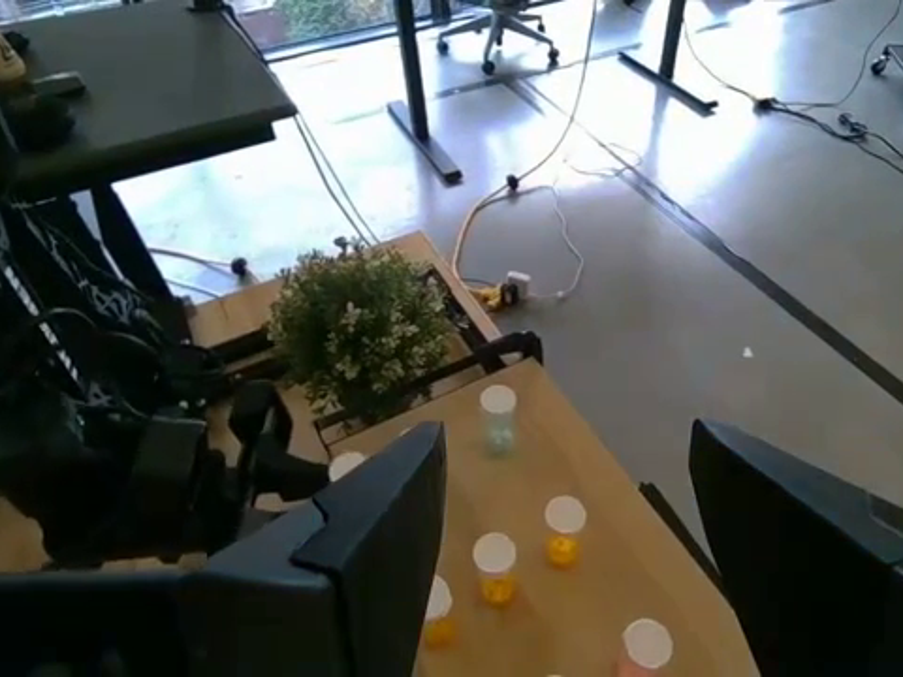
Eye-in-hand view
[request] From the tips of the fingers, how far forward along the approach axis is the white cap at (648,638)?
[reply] 0.165 m.
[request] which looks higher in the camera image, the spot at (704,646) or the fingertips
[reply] The fingertips.
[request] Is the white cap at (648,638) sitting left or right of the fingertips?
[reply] Right.
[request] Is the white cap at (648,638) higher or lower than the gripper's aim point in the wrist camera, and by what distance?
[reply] 0.222 m down.
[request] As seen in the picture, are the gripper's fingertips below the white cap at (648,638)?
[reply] No.
